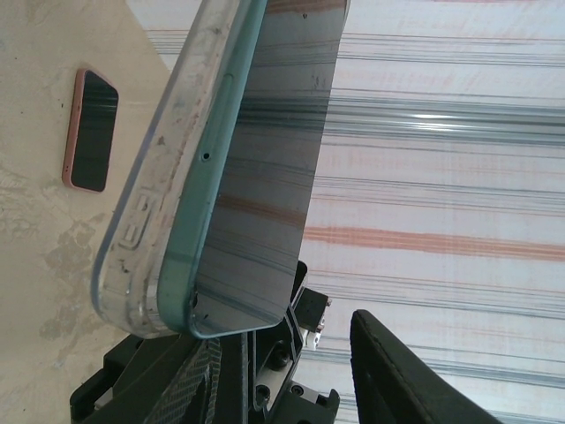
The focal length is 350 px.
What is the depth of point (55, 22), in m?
0.377
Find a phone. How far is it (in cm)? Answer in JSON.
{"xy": [94, 102], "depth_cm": 43.9}
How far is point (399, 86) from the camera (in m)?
0.636
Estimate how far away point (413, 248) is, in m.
0.668
